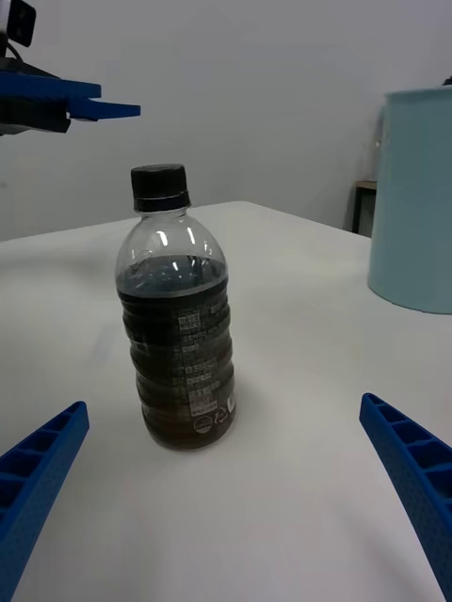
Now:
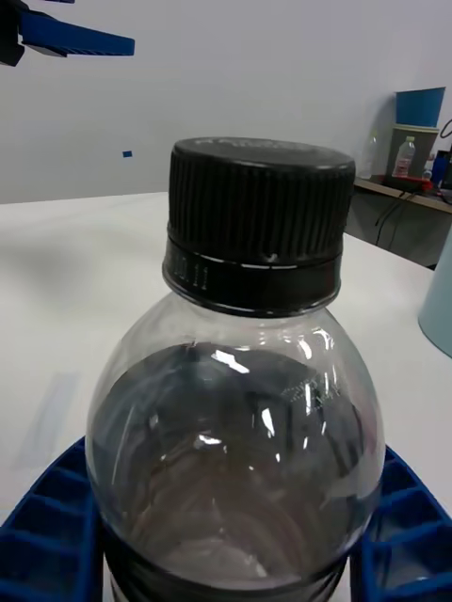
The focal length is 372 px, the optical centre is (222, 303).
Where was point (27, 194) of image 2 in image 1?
[69, 223]
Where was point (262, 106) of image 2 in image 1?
[266, 127]
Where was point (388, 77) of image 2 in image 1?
[384, 86]
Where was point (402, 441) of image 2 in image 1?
[329, 346]
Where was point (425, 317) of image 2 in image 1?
[369, 276]
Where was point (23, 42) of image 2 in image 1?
[70, 117]
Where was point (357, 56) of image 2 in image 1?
[351, 72]
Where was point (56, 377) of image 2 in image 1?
[104, 327]
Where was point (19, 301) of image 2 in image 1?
[75, 289]
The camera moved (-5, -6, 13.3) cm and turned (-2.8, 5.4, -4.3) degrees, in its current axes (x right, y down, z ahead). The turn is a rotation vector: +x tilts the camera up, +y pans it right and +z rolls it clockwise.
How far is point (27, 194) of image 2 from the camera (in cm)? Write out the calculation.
Match in image 1: (69, 223)
Lens distortion: small
Corrected for the turn = (69, 223) rotated by (2.8, -5.4, 4.3) degrees = (32, 186)
Shift in y = 186 − 194 = -8 px, too small to triangulate
Depth ≈ 108.6 cm
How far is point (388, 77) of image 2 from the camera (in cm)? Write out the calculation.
Match in image 1: (384, 86)
Lens distortion: too large to triangulate
Depth ≈ 159.9 cm
